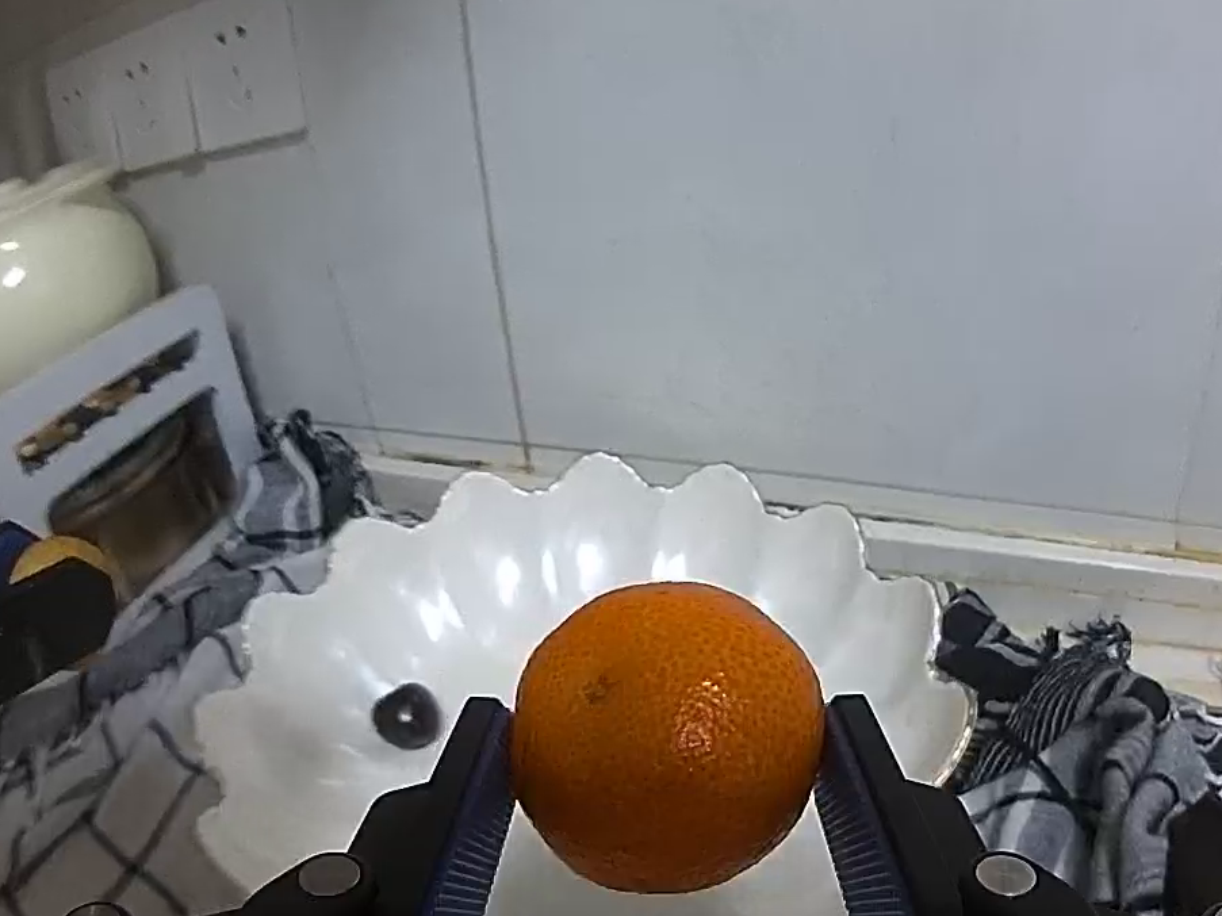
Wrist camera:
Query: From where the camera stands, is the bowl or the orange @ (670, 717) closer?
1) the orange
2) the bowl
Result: 1) the orange
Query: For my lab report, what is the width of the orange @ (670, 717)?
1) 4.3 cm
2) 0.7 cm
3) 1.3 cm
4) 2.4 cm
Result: 1) 4.3 cm
